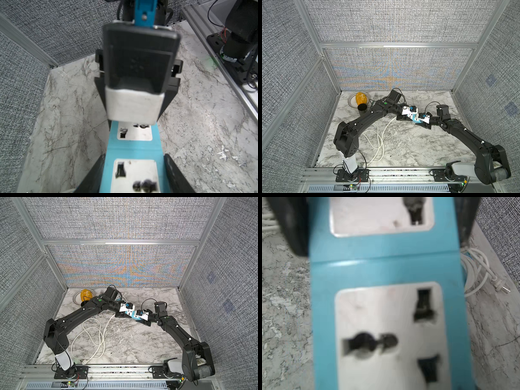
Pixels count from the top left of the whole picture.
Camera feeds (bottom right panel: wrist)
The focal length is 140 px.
Prompt: How far does the two-pin plug at x=503, y=288 sit to either side of the jaws? Measure in inches.
Response: right 11.3

Prompt: how much further forward from the fingertips to the two-pin plug at x=503, y=288
Measure in inches. Number only.
Response: 12.3

